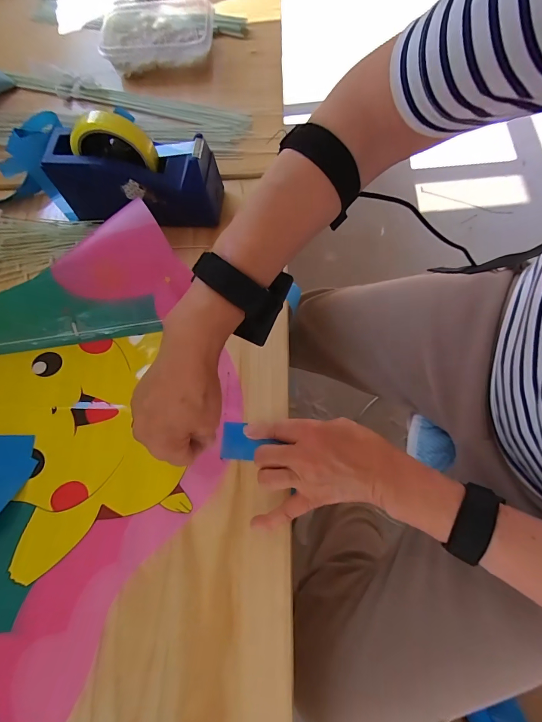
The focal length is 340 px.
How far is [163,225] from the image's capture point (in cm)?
48.0

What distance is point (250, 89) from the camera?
559 millimetres

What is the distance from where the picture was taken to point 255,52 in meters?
0.598

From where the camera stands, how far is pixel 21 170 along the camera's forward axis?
0.506 metres

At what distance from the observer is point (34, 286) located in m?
0.403

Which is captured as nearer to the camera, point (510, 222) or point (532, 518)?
point (532, 518)

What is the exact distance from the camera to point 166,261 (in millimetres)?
412

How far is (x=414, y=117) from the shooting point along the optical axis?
0.685ft

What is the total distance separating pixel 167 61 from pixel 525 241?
1.056m

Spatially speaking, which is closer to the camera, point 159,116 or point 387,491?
point 387,491

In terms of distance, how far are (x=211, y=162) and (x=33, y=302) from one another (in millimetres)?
283

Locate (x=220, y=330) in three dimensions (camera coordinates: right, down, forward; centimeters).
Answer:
(-3.7, -2.2, 25.5)

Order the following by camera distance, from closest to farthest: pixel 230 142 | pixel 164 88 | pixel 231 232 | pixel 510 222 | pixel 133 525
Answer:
pixel 231 232 < pixel 133 525 < pixel 230 142 < pixel 164 88 < pixel 510 222

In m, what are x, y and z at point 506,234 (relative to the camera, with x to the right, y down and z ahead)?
(0.719, -0.387, 1.047)

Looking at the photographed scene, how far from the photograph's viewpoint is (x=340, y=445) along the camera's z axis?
0.324 meters

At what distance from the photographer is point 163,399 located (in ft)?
0.885

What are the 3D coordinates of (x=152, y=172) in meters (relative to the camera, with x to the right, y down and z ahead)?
(-0.146, -0.232, 0.421)

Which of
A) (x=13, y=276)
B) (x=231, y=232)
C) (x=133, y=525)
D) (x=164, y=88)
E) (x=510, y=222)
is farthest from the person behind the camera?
(x=510, y=222)

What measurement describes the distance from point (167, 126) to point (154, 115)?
3.6 cm

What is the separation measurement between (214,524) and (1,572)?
225 mm

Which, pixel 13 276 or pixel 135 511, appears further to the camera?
pixel 13 276

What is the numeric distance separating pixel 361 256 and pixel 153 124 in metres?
0.630

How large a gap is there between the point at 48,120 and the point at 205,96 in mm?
245
